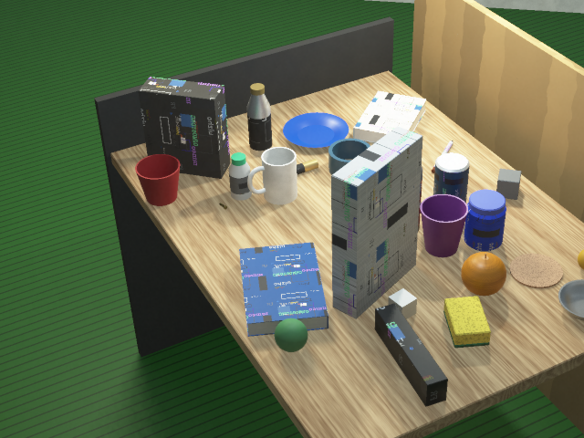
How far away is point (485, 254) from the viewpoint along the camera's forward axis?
1777 millimetres

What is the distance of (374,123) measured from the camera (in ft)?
7.342

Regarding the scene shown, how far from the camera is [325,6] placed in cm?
423.6

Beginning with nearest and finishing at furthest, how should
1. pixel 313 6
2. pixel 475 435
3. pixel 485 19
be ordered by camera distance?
1. pixel 485 19
2. pixel 475 435
3. pixel 313 6

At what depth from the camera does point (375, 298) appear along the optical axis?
1.806 metres

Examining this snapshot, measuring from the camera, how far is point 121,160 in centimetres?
220.8

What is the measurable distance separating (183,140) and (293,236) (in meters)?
0.332

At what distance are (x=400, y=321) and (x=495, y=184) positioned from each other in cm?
52.1

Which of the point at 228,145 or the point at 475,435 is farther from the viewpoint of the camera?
the point at 475,435

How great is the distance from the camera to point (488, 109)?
229.6 cm

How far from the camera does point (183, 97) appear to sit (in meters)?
2.036

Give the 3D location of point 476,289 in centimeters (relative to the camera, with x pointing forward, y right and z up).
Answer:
(178.2, 32.8, -12.6)

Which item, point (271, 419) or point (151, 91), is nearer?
point (151, 91)

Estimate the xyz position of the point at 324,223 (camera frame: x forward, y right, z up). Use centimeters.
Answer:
(200.3, 6.5, -0.8)

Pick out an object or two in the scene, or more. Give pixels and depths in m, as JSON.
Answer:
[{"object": "box", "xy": [186, 124], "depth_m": 2.076}, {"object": "bottle", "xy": [239, 177], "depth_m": 2.038}]

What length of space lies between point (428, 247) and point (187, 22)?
8.252 ft

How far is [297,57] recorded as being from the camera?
2.335 metres

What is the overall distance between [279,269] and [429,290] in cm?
27.6
